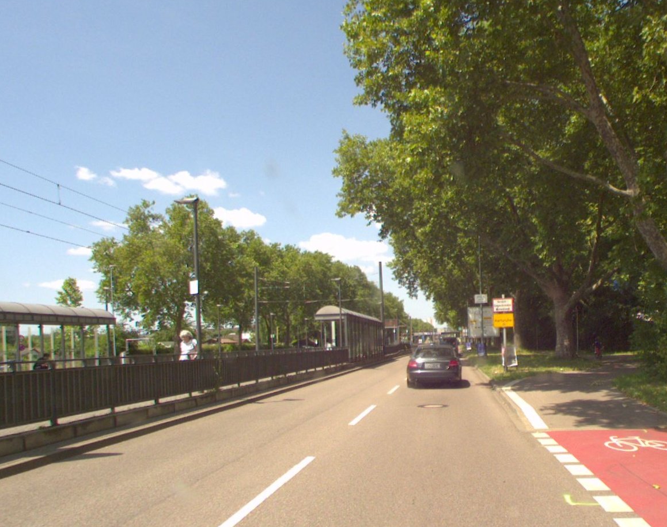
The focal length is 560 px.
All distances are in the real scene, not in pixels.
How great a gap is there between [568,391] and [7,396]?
11814 mm

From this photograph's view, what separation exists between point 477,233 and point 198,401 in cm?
2392

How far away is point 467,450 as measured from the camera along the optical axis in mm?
7382

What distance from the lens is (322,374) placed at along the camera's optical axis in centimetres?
2428

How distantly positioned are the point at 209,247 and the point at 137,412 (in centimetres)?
5597

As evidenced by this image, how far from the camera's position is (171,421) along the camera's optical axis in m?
10.7

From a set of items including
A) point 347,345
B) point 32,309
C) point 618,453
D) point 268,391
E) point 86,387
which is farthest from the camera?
point 347,345

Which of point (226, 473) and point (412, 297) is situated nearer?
point (226, 473)

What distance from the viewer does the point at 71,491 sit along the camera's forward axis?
6.19 metres

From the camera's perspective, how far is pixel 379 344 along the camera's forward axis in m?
44.8

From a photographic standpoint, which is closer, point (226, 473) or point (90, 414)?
point (226, 473)

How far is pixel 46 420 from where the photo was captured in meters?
8.59

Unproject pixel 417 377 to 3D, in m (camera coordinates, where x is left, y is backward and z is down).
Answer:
(-2.65, -17.02, 3.50)

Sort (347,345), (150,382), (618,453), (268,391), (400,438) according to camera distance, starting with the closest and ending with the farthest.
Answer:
1. (618,453)
2. (400,438)
3. (150,382)
4. (268,391)
5. (347,345)

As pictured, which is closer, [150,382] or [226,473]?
[226,473]

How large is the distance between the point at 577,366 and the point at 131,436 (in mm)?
22579

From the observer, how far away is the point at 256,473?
6.57m

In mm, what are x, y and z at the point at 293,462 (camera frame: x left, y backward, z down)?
(491, -7145, 2528)

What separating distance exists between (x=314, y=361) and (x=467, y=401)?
11.0 meters

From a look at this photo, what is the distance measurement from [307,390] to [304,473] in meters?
11.6

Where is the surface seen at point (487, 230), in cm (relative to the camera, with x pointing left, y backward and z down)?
(-1004, -3550, -215)

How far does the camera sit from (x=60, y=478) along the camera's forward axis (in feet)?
22.6

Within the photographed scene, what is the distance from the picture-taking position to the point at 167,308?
61.1 m
